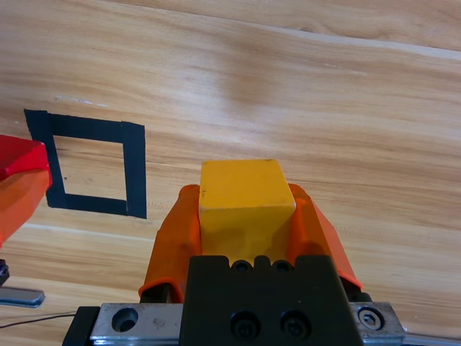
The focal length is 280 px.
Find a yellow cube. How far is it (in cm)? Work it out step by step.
Position in the image: (247, 207)
Edge pixels: (199, 212), (294, 210)
Span in pixels = √((294 − 199)² + (212 − 210)²) = 95 px
True span ≈ 3.9 cm
Distance = focal length × true span ÷ span in pixels = 280 × 3.9 ÷ 95 = 11.5 cm
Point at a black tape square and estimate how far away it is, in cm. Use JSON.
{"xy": [45, 125], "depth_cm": 24.2}
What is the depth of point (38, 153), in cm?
20.7
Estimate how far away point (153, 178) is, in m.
0.266
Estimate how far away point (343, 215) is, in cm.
28.0
